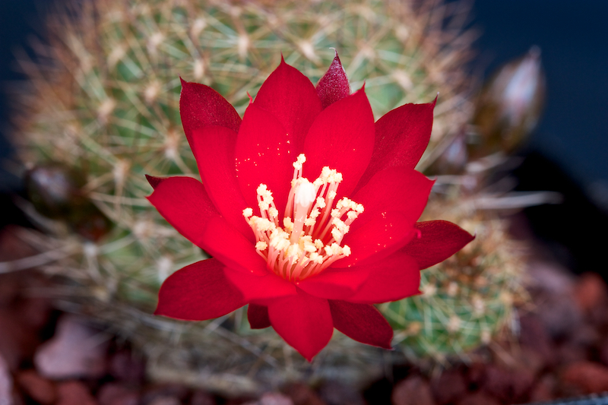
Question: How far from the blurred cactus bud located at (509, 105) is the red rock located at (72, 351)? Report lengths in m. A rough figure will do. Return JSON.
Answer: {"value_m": 0.07}

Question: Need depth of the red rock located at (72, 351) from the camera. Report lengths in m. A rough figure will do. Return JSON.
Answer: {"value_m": 0.11}

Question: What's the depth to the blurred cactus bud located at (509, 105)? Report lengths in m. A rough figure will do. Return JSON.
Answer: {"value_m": 0.11}

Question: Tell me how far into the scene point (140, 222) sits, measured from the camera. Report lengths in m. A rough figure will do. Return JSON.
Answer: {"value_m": 0.10}

